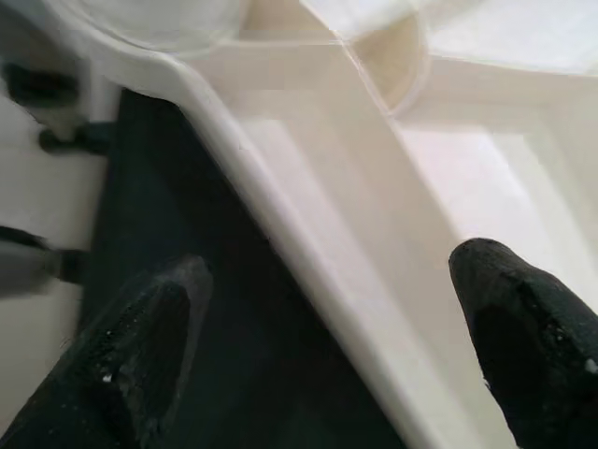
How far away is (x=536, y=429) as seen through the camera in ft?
0.214

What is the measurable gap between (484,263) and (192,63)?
116 millimetres

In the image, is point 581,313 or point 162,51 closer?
point 581,313

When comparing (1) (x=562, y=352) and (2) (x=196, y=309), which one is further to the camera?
(2) (x=196, y=309)

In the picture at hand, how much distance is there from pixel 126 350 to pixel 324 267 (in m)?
0.081

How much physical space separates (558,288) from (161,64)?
0.128 metres

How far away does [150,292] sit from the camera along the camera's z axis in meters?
0.075

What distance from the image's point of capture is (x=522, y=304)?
0.069 meters

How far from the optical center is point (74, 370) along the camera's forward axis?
2.37 inches

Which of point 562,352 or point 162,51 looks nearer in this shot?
point 562,352

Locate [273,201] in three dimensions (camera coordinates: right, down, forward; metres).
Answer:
(-0.008, -0.007, 0.136)

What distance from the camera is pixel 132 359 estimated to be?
6.3 centimetres

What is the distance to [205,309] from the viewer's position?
97 millimetres

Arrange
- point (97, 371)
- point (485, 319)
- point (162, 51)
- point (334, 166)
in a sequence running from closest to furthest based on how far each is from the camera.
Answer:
point (97, 371) < point (485, 319) < point (162, 51) < point (334, 166)

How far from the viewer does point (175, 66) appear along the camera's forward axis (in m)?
0.128

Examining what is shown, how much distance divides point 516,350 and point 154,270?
0.243 ft

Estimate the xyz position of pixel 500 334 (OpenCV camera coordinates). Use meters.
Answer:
(0.040, 0.022, 0.075)

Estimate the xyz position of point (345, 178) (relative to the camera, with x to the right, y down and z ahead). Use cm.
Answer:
(2.3, -2.0, 18.2)

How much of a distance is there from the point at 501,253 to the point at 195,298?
0.235ft

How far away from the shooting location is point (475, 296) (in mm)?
86

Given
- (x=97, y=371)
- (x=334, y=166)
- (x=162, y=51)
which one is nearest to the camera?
(x=97, y=371)

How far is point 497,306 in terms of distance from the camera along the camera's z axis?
76 millimetres
